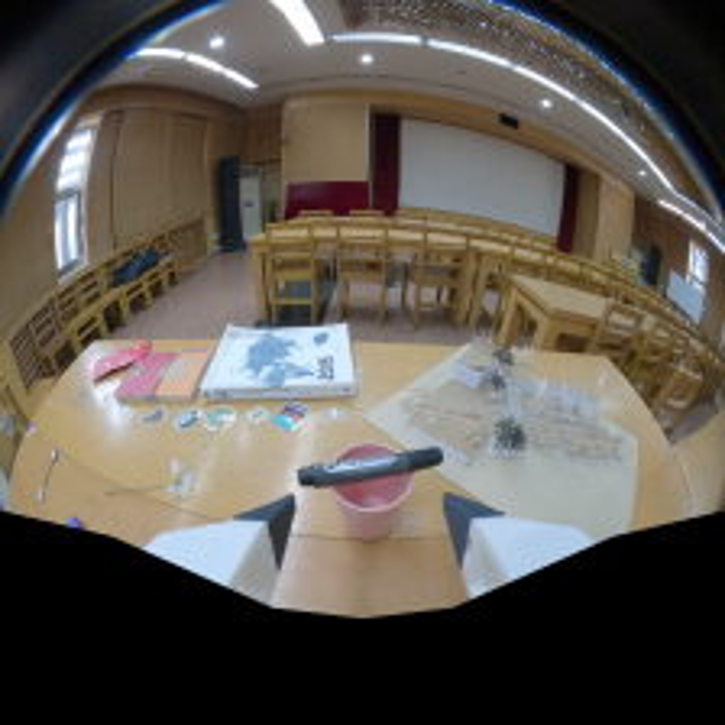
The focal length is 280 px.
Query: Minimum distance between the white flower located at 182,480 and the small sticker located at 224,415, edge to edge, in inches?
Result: 3.6in.
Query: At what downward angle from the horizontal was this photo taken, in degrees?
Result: 35 degrees.
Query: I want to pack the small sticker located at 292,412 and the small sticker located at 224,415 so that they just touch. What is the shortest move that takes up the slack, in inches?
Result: 2.8in.
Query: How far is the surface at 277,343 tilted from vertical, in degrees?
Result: 89 degrees.
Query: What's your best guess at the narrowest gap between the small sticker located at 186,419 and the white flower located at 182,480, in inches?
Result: 3.7in.
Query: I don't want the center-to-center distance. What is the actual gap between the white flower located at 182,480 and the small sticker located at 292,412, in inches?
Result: 6.3in.
